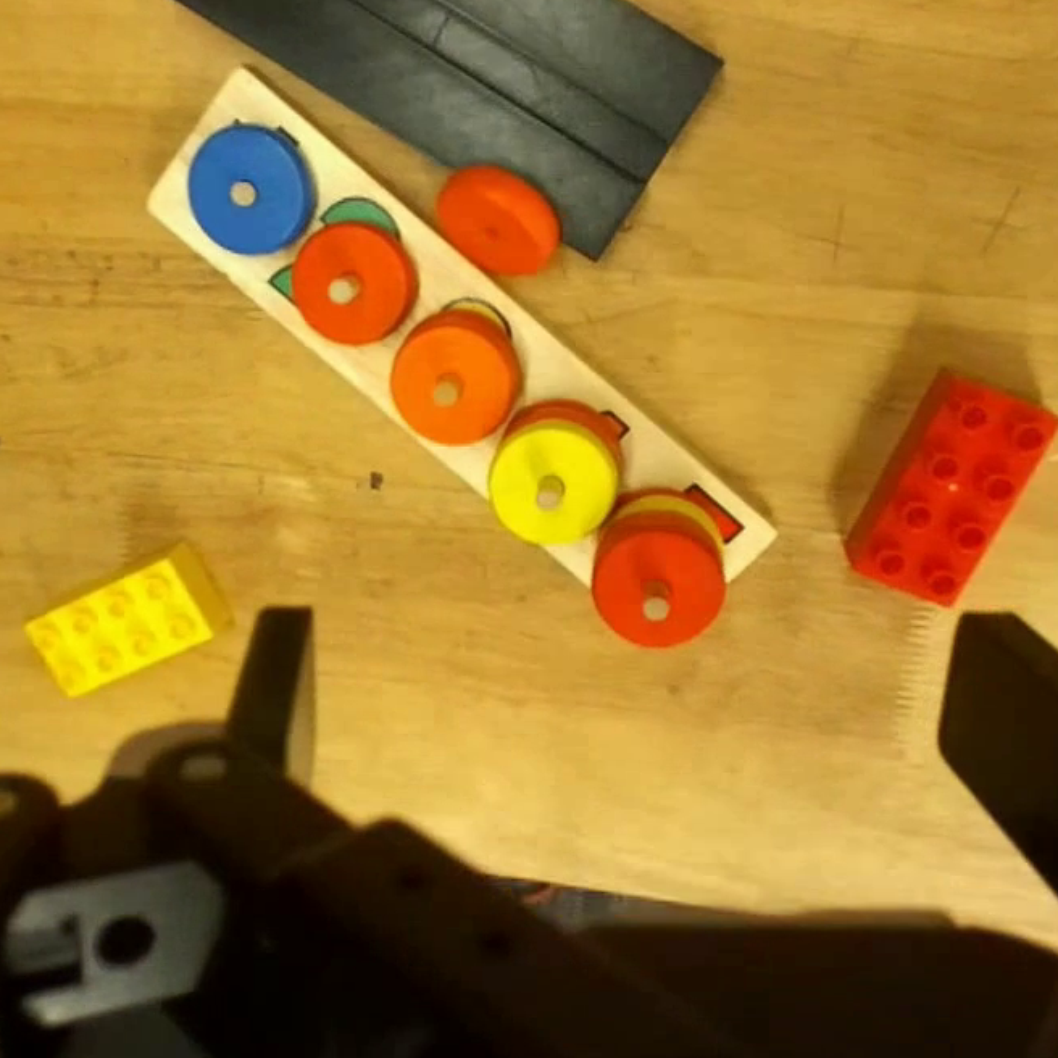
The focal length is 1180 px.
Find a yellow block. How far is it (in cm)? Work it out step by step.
Position in the image: (145, 615)
Edge pixels: (49, 666), (211, 582)
Size in pixels = sqrt((211 - 49)^2 + (666 - 582)^2) = 182 px
Actual size: about 6.7 cm
Distance from the camera = focal length * actual size / size in pixels = 1180 * 6.7 / 182 = 43.4 cm
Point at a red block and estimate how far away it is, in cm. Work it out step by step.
Position in the image: (978, 434)
Edge pixels: (894, 587), (1002, 393)
Size in pixels = sqrt((1002 - 894)^2 + (587 - 393)^2) = 222 px
Actual size: about 6.3 cm
Distance from the camera = focal length * actual size / size in pixels = 1180 * 6.3 / 222 = 33.5 cm
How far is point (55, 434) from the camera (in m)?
0.411
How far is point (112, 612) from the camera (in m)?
0.406
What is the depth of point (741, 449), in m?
0.366
